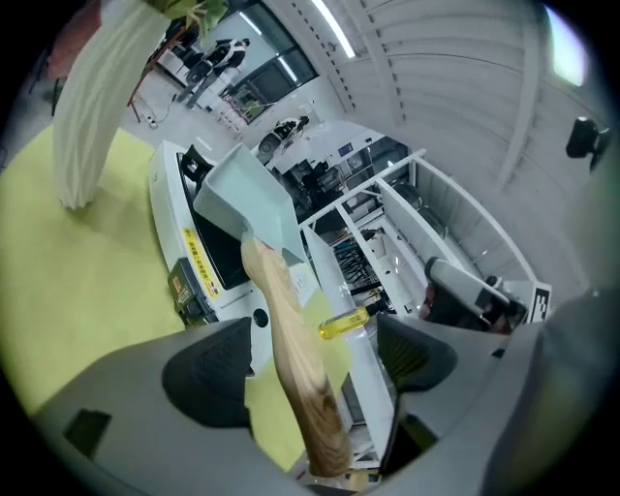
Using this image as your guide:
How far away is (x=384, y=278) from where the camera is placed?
32.45 inches

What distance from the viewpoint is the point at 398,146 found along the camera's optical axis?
4.429m

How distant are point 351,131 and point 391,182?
3246mm

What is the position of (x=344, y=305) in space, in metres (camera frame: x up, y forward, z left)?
(-0.479, 1.145, -0.265)

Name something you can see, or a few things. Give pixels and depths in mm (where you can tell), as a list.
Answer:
- stove (208, 256): 135 mm
- pan (247, 199)
- handle (291, 338)

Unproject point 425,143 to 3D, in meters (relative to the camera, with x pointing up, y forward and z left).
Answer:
(1.597, 1.613, -1.736)

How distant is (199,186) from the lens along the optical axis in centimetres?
16.2

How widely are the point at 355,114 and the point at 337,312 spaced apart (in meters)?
4.363

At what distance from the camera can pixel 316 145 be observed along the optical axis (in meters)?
3.480

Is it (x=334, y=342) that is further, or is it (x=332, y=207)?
(x=332, y=207)

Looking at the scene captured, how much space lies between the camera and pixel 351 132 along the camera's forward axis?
3394 mm

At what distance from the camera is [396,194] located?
0.988 metres

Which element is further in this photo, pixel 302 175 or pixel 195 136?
pixel 302 175

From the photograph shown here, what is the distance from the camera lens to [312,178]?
368.5cm

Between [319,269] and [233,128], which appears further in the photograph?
[233,128]

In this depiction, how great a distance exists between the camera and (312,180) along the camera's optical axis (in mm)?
3749

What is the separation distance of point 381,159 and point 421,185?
4678mm

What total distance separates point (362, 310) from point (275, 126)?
3641mm
